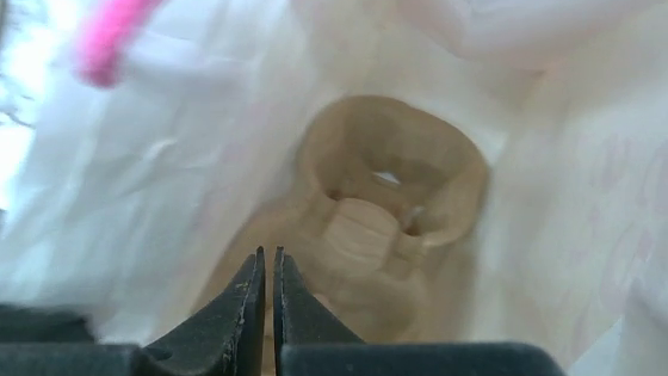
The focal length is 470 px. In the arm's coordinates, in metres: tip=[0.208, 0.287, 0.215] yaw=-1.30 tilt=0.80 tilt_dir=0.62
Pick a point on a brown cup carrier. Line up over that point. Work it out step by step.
Brown cup carrier: at (390, 180)
Spot straight below the gripper: (374, 193)
Error right in the image: about 0.015 m
Error up in the image: about 0.012 m
Image right, in the arm's axes = (cos(yaw), sin(yaw)) = (cos(-1.30), sin(-1.30)) = (0.267, -0.964)
Image up, in the arm's axes = (-sin(yaw), cos(yaw)) = (0.964, 0.267)
Move = error right * image right + error up * image up = 0.015 * (0.267, -0.964) + 0.012 * (0.964, 0.267) = (0.016, -0.011) m
New position = tip + move = (0.208, 0.287) + (0.016, -0.011) = (0.224, 0.276) m
Length of the move = sqrt(0.016^2 + (-0.011)^2) = 0.019 m
Already lined up (within 0.02 m)? 0.019 < 0.02, so yes
